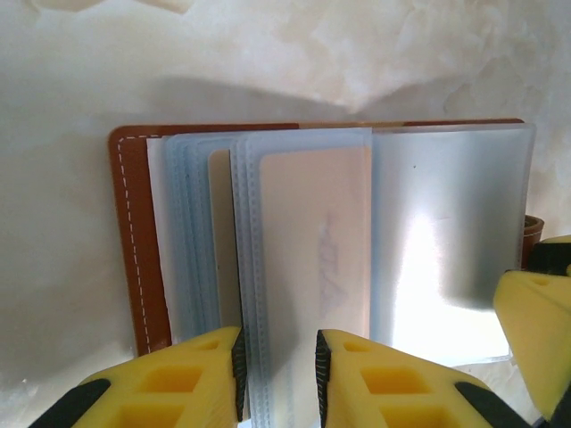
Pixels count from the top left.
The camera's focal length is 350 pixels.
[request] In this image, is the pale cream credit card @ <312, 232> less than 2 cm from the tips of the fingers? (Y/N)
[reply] N
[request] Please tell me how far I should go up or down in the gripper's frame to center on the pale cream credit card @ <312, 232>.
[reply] 2.7 cm up
